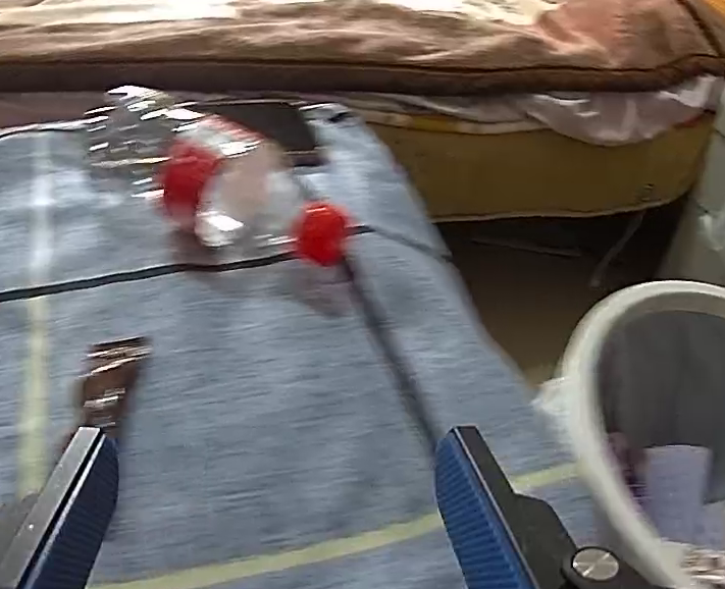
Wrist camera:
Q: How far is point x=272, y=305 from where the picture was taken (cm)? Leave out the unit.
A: 29.6
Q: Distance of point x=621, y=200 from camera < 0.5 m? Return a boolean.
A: False
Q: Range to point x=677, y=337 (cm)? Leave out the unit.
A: 36.7
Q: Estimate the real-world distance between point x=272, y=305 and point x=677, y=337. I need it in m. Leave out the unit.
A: 0.256
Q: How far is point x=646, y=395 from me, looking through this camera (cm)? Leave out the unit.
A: 38.1
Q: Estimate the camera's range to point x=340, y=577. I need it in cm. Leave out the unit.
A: 19.7
